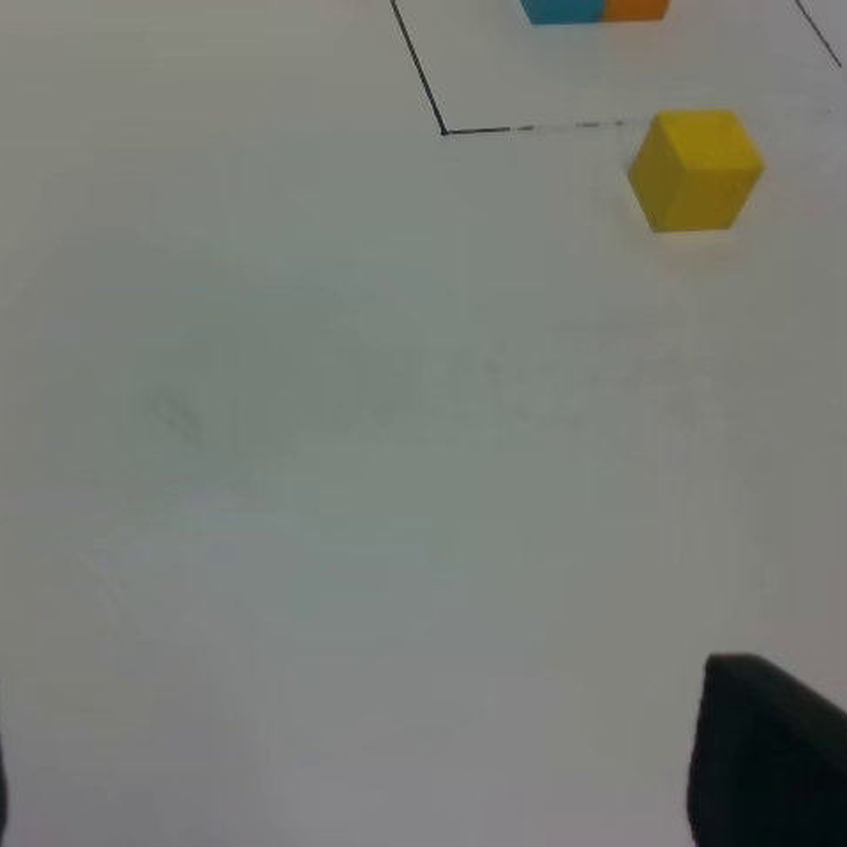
Query: What is the forward (approach-axis) distance from the jaw tips to the small matte yellow cube @ 697,168 in cm? Roughly is fine. Use a full sentence.
Result: The fingertips would come level with the small matte yellow cube @ 697,168 after a forward move of 38 centimetres.
Query: Determine whether the small matte yellow cube @ 697,168 is positioned to the right of the gripper in the frame. True or false?
Result: True.
